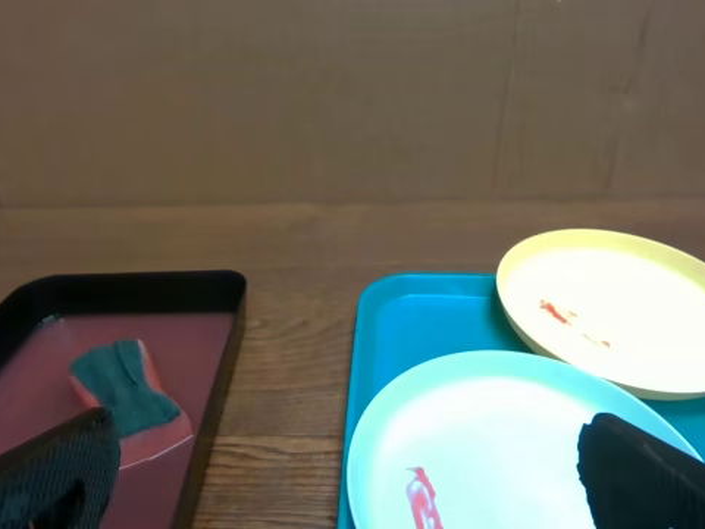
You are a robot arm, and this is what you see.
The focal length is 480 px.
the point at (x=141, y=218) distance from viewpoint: 59.1 centimeters.
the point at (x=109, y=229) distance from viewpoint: 56.4 centimeters.
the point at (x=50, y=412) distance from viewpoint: 31.4 centimeters.
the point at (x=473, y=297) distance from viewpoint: 41.6 centimeters.
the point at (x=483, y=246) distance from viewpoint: 50.2 centimeters.
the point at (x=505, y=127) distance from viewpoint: 57.2 centimeters.
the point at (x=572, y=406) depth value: 29.7 centimeters.
